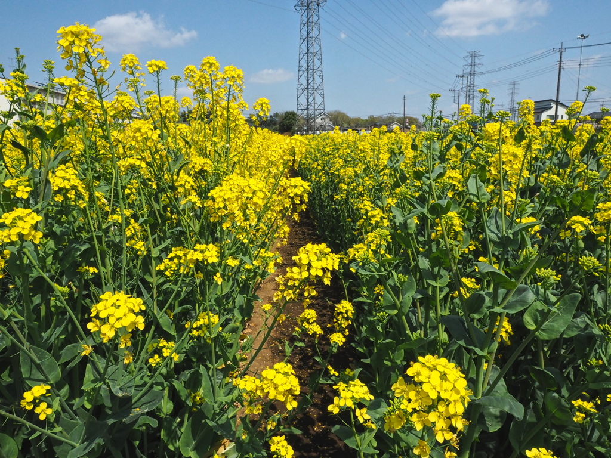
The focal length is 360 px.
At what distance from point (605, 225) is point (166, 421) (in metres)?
3.03

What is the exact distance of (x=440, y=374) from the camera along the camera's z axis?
4.26 feet

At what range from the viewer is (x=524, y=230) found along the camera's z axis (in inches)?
84.4

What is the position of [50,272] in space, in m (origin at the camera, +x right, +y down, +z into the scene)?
(-1.72, 0.30, 2.40)

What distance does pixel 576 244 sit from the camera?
2.39 m

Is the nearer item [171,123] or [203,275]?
[203,275]

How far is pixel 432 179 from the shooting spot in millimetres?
2480

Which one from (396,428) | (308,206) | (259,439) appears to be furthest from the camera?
(308,206)

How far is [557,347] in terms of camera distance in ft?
8.46

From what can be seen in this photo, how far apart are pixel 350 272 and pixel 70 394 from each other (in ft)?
12.4

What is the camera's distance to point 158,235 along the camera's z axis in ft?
10.8

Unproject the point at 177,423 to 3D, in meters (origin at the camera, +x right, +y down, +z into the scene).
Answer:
(-0.88, 1.33, 2.43)

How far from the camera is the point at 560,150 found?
156 inches

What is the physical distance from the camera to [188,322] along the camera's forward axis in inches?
104

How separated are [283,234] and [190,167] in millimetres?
1316

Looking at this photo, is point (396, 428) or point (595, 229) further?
point (595, 229)

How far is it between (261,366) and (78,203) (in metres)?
2.42

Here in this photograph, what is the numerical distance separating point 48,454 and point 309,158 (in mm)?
10821

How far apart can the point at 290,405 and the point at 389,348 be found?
1.17 metres

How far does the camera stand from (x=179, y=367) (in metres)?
2.78

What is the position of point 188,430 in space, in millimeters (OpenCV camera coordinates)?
(-747, 1284, 2266)

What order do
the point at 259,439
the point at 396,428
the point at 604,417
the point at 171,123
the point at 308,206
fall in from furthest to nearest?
1. the point at 308,206
2. the point at 171,123
3. the point at 259,439
4. the point at 604,417
5. the point at 396,428

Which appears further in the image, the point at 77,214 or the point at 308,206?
the point at 308,206
